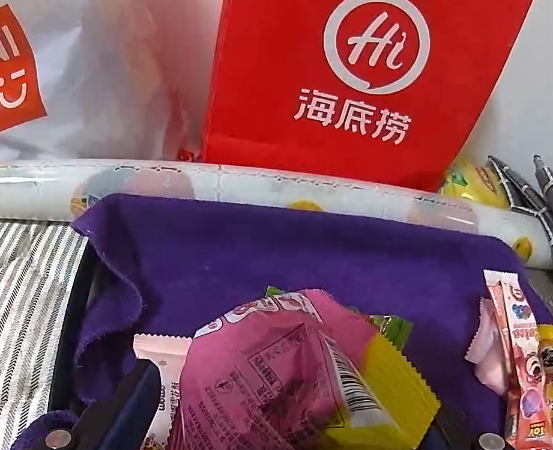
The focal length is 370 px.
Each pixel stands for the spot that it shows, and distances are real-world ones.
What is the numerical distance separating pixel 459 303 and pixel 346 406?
209 millimetres

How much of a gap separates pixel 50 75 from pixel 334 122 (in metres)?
0.213

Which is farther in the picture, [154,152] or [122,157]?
[154,152]

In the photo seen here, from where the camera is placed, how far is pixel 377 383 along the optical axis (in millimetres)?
98

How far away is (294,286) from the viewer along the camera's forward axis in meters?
0.237

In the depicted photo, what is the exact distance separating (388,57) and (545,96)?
327 mm

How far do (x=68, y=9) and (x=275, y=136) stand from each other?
0.184m

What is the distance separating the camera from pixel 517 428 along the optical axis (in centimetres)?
15.6

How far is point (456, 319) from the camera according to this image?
245 mm

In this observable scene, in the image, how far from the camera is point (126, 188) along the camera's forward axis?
22.3 centimetres

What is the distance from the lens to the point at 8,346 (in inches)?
6.12

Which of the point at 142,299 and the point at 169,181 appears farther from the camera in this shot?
the point at 169,181

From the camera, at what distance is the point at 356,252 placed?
0.268m

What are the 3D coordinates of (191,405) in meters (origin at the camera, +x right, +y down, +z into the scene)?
(-0.027, 0.057, 0.105)

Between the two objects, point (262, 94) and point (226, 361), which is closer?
point (226, 361)

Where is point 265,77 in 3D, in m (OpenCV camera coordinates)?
(-0.008, -0.111, 0.261)

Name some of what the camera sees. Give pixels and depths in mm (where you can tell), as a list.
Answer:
- white wrapped snack (167, 397)
- red paper bag (364, 40): 246 mm
- purple towel (298, 256): 255 mm

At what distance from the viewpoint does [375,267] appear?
10.59 inches
